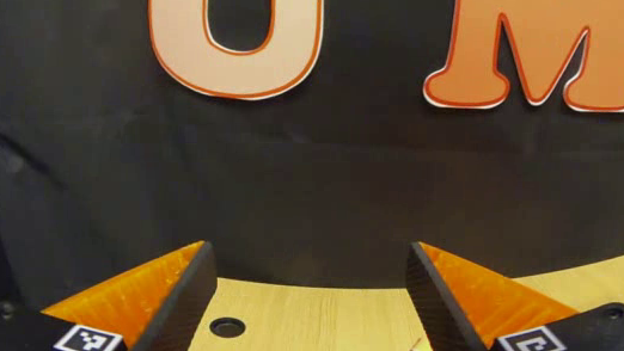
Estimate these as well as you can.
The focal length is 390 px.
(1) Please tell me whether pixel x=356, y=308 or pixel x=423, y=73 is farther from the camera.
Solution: pixel x=356, y=308
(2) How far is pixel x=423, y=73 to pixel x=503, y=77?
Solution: 10.9 centimeters
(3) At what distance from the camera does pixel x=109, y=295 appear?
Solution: 10.8 centimeters
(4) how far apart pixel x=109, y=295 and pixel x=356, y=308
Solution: 57.7 centimeters
